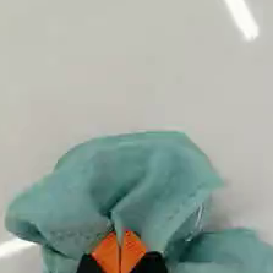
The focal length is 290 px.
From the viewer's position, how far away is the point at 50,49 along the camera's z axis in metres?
0.296

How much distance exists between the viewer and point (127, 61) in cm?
27.9

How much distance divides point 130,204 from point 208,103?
12.6 centimetres

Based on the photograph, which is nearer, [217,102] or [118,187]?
[118,187]

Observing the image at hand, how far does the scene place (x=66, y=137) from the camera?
0.852 feet

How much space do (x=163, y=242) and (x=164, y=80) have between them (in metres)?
0.151

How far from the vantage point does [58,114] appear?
269 millimetres

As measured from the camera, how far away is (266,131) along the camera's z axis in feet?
0.781

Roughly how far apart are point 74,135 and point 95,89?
45 millimetres

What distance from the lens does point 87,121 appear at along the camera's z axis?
0.861 feet

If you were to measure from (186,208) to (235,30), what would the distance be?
0.580ft

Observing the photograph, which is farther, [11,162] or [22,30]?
[22,30]

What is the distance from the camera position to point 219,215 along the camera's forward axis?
0.712 feet

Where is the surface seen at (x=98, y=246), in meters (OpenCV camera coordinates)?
(-0.020, 0.059, 0.149)

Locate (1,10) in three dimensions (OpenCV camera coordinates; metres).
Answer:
(-0.139, -0.127, 0.322)

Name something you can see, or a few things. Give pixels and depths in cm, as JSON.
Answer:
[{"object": "green towel", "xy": [137, 177], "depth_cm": 17.3}]

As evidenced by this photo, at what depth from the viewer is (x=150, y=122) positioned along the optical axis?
0.832 feet

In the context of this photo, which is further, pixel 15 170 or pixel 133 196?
pixel 15 170
